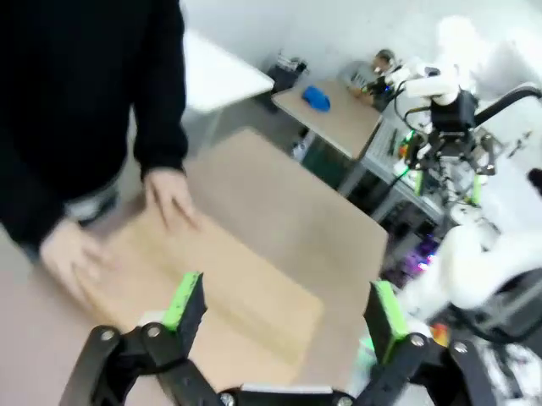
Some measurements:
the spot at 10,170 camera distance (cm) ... 33.8
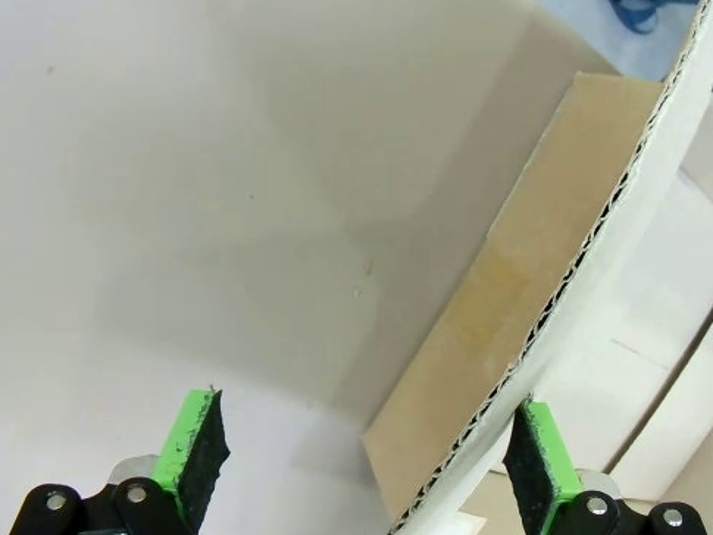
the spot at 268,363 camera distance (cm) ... 29.2
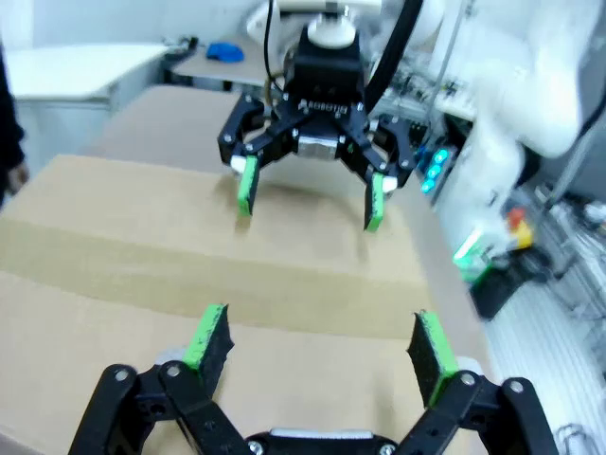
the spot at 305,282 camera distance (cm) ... 22.0
